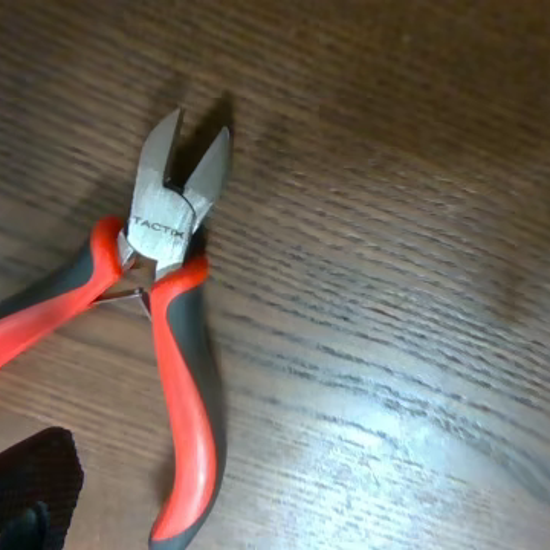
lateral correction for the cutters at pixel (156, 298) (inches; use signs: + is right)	-1.3
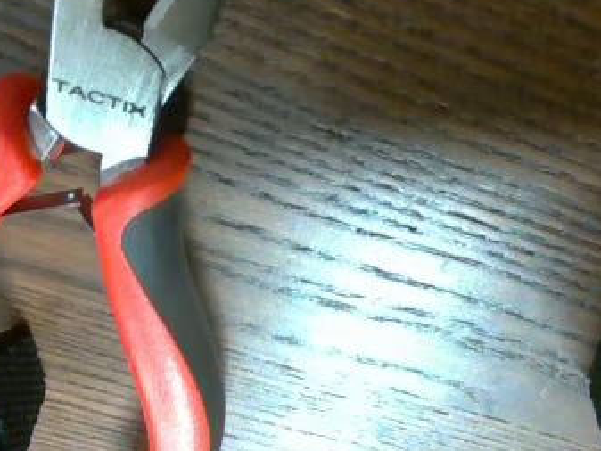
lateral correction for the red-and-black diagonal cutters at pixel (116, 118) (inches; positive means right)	-0.9
